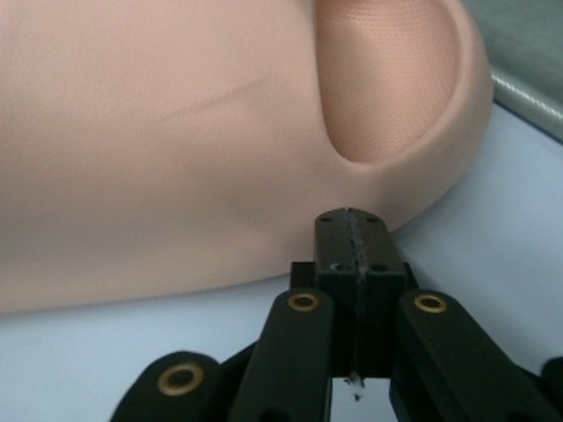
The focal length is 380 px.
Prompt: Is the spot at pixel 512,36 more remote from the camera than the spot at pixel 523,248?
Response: Yes

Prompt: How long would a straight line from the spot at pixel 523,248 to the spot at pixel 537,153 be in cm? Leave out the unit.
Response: 4.0

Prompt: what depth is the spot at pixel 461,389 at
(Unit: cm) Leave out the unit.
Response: 4.9

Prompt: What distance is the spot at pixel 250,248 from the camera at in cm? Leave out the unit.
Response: 11.6

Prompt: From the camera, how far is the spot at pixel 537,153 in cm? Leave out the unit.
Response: 13.7

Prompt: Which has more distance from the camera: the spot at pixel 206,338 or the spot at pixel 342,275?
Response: spot at pixel 206,338

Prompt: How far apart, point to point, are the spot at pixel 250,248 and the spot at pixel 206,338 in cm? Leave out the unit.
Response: 3.9

